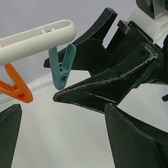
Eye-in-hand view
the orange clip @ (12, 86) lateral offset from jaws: left: 53 millimetres
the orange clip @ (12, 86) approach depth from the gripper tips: 36 millimetres
